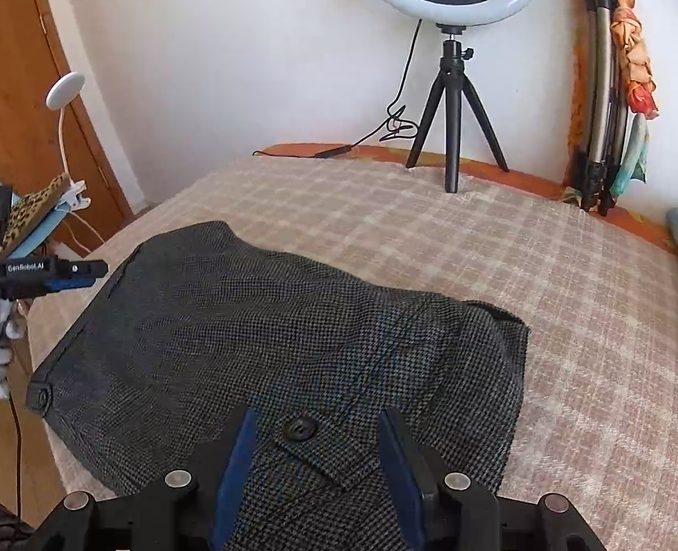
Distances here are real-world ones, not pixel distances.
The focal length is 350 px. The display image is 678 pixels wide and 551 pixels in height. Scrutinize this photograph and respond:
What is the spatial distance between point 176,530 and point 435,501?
0.186 ft

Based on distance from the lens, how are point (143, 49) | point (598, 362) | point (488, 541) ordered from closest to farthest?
point (488, 541) → point (598, 362) → point (143, 49)

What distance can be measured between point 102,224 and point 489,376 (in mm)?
1765

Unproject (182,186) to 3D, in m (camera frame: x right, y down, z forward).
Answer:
(-0.602, -0.363, 1.248)

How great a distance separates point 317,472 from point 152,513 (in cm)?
11.4

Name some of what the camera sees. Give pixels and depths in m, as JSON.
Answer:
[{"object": "bed", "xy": [591, 290], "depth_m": 0.253}, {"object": "tripod", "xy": [453, 114], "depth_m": 0.383}]

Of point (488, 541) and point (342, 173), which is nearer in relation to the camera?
point (488, 541)

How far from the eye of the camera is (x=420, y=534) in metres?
0.058

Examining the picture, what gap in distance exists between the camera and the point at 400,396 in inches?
6.88

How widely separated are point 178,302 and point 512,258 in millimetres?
301

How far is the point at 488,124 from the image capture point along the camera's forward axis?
420mm

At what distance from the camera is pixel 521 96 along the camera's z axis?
38.6cm

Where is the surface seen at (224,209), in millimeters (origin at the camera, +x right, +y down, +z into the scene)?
(-165, -98, 487)

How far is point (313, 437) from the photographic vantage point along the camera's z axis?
0.551ft

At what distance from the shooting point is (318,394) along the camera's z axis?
18.9cm

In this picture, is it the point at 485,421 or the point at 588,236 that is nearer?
the point at 485,421

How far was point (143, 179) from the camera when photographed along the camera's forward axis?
58.62 inches

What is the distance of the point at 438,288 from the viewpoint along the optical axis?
0.282m
